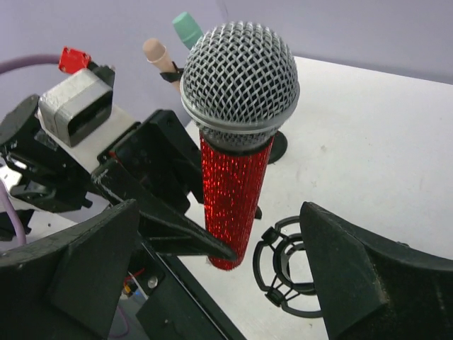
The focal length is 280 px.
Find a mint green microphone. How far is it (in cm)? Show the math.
Location: (187, 30)
Endpoints: (179, 36), (196, 23)
Span in the image = √((196 − 179)² + (36 − 23)²) = 21 px
Actual span ≈ 4.2 cm
Depth = focal length × actual span / span in the image = 280 × 4.2 / 21 = 56.0 cm
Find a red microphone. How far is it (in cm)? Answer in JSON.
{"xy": [239, 84], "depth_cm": 10.2}
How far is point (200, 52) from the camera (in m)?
0.11
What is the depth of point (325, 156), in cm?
66.6
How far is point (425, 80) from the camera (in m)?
0.64
